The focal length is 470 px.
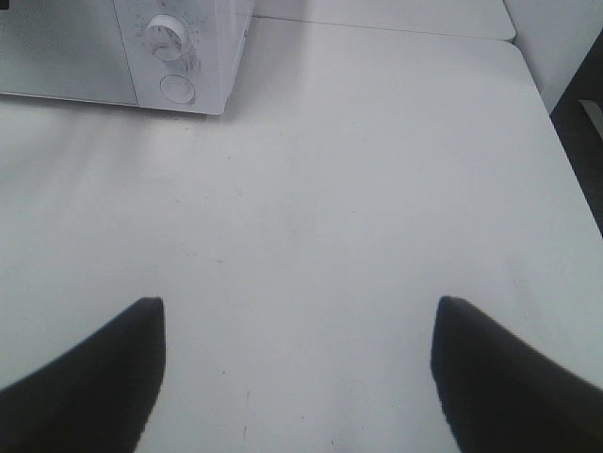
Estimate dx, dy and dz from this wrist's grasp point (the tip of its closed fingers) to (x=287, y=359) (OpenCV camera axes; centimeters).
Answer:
(-1.1, 8.5, 24.5)

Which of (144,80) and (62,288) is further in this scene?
(144,80)

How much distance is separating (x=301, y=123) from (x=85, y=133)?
0.775 feet

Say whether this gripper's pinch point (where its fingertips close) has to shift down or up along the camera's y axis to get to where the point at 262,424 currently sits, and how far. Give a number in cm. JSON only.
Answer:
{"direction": "down", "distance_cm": 12.1}

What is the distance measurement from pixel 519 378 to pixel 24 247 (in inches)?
17.08

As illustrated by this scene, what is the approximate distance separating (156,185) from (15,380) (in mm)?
204

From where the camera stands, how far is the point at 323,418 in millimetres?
340

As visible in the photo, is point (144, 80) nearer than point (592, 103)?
Yes

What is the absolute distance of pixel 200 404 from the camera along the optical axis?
0.341 meters

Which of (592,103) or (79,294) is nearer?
(79,294)

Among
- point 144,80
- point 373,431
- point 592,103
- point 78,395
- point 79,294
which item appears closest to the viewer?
point 78,395

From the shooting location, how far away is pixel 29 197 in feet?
1.473

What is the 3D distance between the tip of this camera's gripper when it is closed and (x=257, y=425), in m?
0.248

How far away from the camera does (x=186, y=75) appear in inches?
18.89

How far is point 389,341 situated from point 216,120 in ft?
1.015

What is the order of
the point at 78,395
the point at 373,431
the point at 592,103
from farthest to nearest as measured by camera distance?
the point at 592,103 > the point at 373,431 > the point at 78,395

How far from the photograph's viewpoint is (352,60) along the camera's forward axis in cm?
63.5

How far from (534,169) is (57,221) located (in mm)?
492

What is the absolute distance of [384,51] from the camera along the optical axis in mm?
653

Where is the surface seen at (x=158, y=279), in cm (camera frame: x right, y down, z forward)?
(-12.2, 6.1, 40.3)

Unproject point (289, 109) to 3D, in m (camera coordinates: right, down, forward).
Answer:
(-0.014, -0.117, 0.558)

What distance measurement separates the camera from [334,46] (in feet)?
2.141

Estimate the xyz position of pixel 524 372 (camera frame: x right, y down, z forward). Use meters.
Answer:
(0.039, 0.029, 0.083)

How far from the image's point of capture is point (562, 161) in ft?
1.764

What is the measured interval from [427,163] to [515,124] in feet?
0.474

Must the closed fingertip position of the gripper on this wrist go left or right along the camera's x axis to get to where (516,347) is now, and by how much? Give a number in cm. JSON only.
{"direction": "right", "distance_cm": 4.2}

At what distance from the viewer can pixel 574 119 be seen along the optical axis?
191.1 cm
